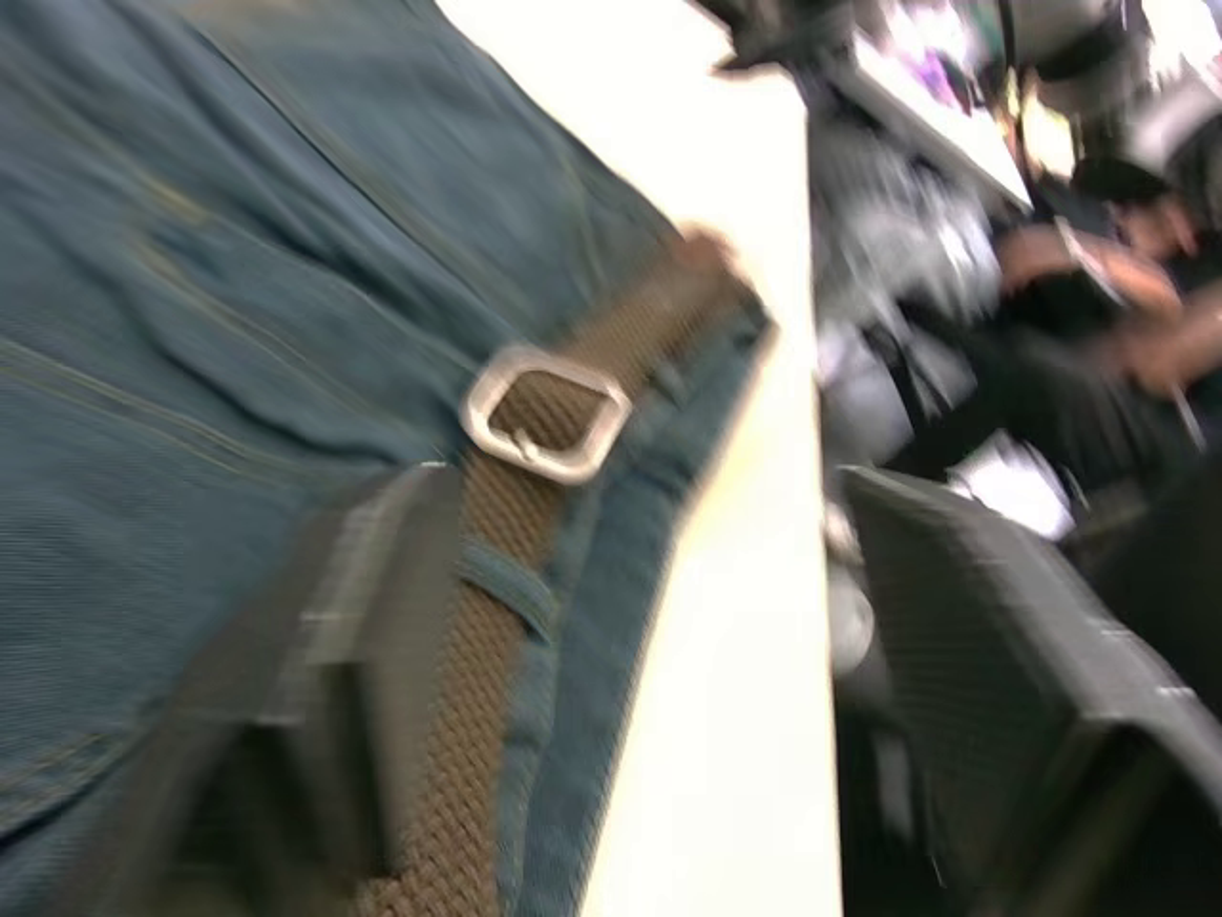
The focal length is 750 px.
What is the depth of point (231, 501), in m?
0.18
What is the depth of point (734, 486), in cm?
30.8
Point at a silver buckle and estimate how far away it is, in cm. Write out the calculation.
Pixel: (569, 467)
Endpoints: (474, 385), (614, 442)
Size in pixels = sqrt((614 - 474)**2 + (442 - 385)**2) = 151 px
True size ~ 4.7 cm
Distance from the camera = focal length * true size / size in pixels = 750 * 4.7 / 151 = 23.3 cm
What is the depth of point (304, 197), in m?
0.27
